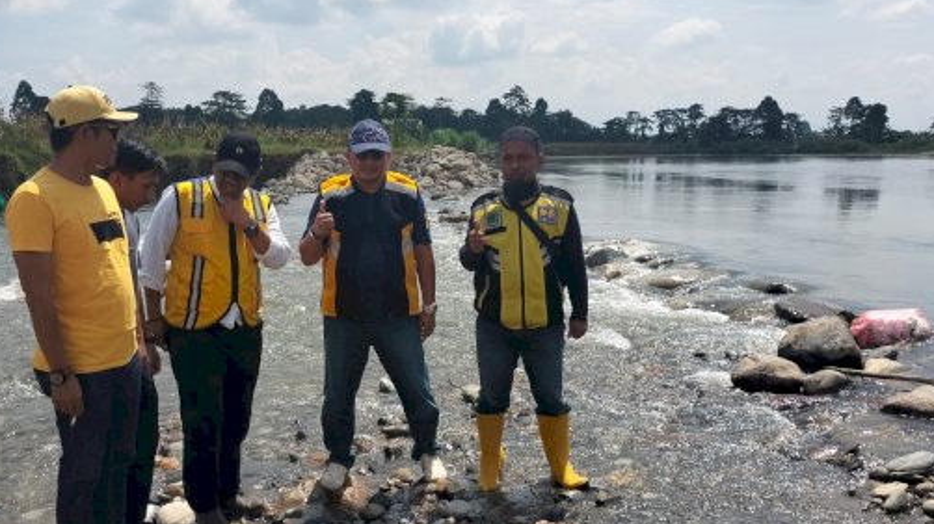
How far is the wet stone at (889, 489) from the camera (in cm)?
607.0
